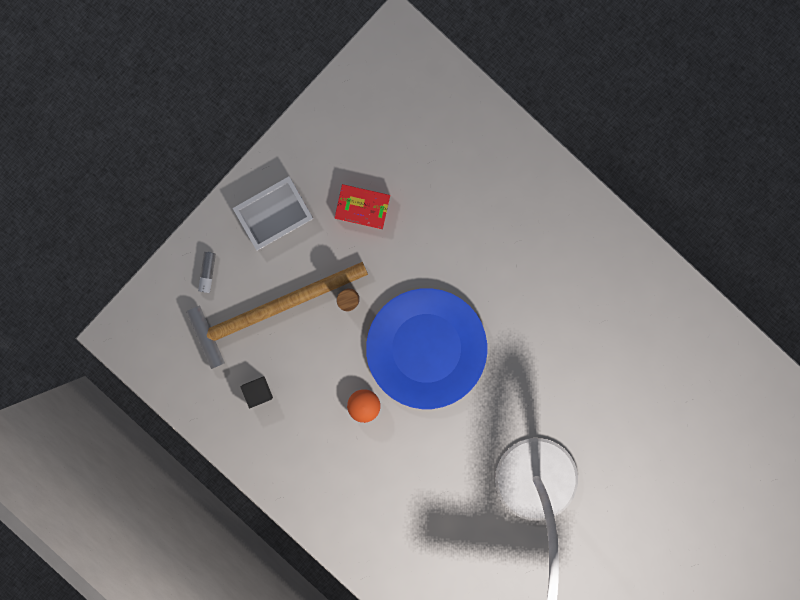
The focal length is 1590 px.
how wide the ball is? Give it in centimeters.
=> around 6 cm
